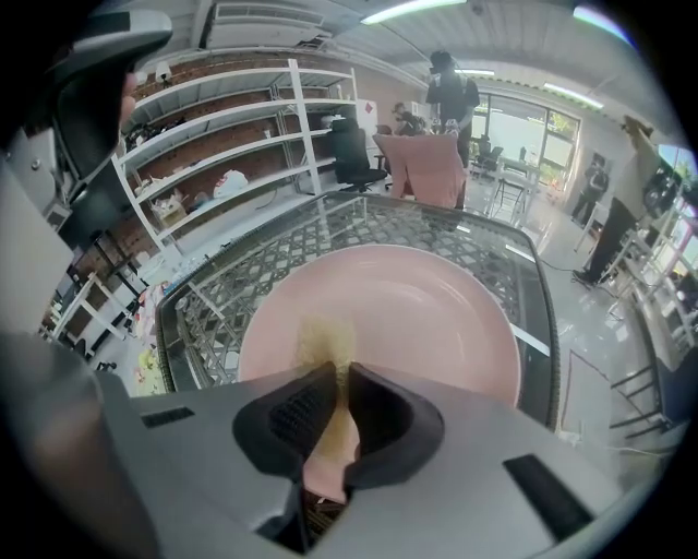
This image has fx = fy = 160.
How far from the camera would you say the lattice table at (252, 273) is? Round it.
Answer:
~29 centimetres
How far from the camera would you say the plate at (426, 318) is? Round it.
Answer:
~17 centimetres
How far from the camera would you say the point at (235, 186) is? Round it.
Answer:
~139 centimetres
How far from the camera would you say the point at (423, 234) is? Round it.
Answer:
~31 centimetres
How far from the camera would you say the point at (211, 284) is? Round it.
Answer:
~28 centimetres
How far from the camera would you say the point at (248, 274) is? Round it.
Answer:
~29 centimetres
